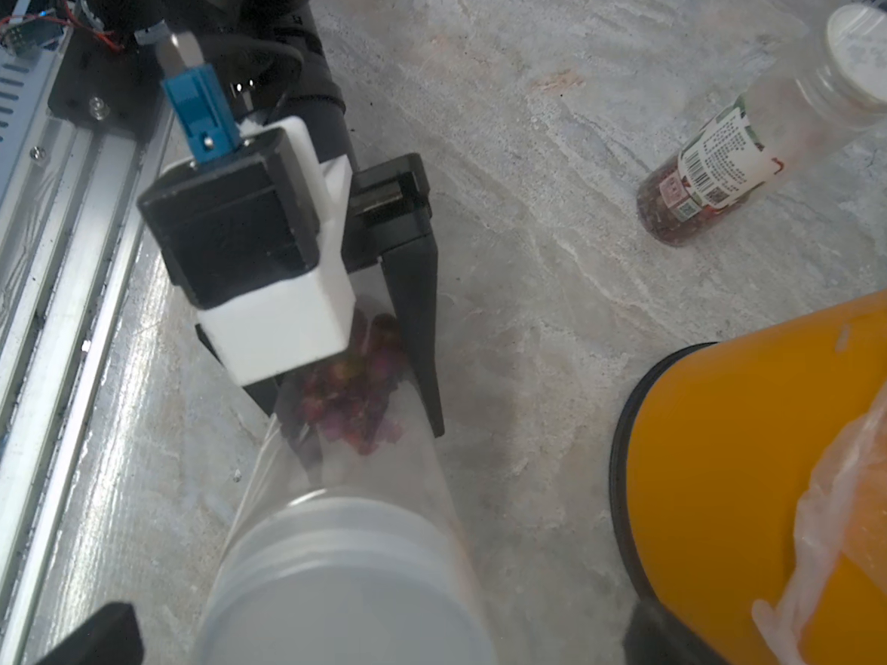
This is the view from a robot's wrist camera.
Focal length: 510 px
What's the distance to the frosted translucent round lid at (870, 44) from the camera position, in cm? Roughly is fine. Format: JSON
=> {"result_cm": 29}
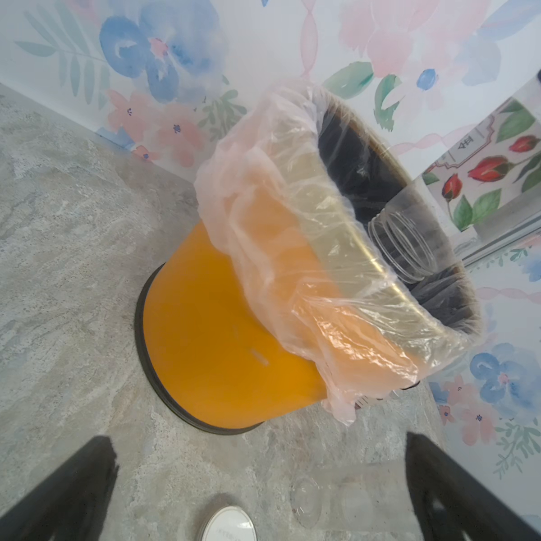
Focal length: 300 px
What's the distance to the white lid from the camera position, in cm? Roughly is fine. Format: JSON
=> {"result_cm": 30}
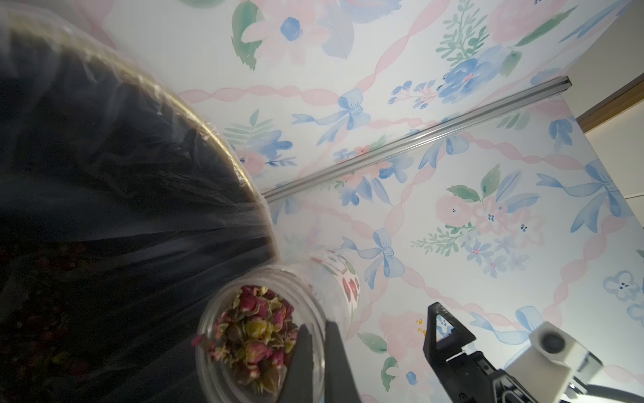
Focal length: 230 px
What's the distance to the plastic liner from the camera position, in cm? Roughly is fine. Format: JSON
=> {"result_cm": 17}
